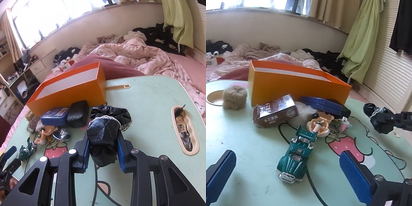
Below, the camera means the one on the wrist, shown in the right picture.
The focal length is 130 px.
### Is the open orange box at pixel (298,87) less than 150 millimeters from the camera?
no

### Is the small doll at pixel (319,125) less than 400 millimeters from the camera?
yes

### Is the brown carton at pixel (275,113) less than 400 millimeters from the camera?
yes

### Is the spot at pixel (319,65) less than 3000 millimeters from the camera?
yes

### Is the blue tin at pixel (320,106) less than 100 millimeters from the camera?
no

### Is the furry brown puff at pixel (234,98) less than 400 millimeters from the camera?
yes

